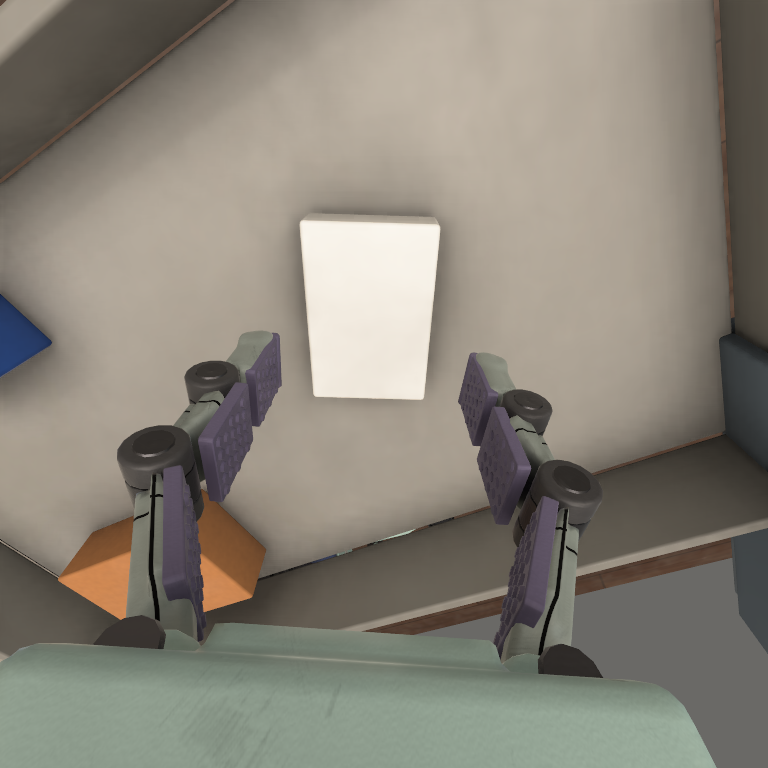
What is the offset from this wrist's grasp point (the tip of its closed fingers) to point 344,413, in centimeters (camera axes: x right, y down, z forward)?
(-2.0, 1.7, 10.5)

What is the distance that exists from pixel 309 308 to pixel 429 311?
5.6 cm

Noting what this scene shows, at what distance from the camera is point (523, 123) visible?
0.16 m

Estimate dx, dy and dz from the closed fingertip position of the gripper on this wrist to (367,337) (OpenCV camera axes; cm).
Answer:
(-0.4, -2.4, 5.5)

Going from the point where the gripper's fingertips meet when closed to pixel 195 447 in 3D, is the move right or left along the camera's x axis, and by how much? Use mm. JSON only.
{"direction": "left", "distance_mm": 44}

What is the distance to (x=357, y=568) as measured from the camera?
0.985 feet

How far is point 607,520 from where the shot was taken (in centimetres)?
24.1

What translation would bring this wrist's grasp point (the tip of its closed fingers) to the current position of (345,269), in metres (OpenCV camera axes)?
(-0.013, -0.052, 0.037)

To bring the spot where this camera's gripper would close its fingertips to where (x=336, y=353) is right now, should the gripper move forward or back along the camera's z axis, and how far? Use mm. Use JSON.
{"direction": "forward", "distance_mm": 60}

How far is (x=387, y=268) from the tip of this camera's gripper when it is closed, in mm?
65

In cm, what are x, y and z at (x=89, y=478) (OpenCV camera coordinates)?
(-20.5, 6.6, 27.7)

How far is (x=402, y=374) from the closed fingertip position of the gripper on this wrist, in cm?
6.8

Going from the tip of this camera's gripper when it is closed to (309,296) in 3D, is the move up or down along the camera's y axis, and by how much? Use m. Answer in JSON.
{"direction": "up", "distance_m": 0.042}

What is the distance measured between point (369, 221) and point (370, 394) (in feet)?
0.28

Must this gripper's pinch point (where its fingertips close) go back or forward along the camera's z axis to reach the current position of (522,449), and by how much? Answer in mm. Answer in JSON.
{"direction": "back", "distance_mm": 37}

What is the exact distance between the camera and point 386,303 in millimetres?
186

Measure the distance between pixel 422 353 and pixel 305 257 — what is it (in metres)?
0.07

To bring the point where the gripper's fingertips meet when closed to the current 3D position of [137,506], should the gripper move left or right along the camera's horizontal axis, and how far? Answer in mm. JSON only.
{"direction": "left", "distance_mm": 47}

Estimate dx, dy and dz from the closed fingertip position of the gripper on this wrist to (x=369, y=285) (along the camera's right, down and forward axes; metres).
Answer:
(-0.002, -0.046, 0.041)

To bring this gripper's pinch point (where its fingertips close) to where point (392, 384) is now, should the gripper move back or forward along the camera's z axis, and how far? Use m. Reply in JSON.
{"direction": "forward", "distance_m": 0.069}
